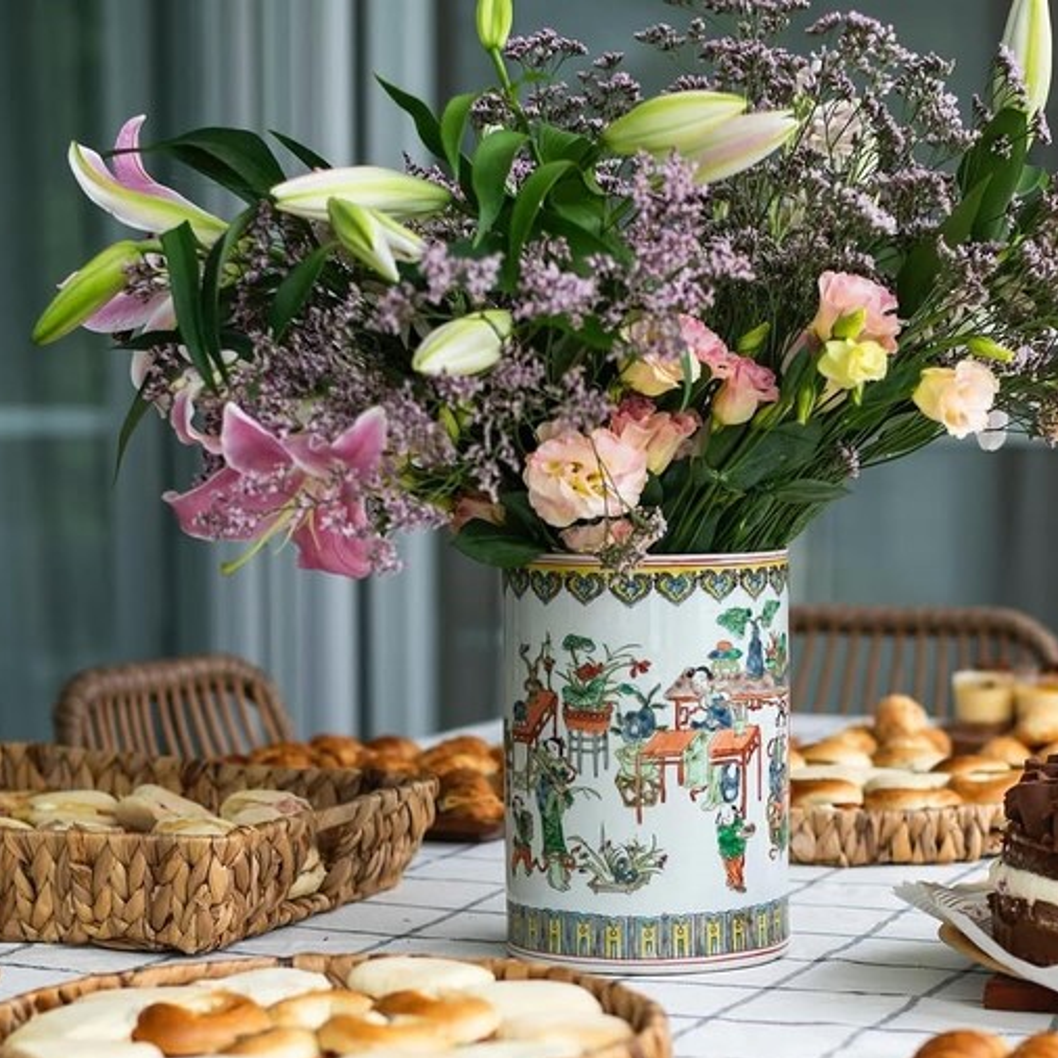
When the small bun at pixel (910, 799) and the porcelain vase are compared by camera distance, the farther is the small bun.
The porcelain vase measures 0.18 metres across.
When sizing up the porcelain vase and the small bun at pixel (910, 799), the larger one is the porcelain vase.
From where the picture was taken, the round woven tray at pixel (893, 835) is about 2.98 metres away.
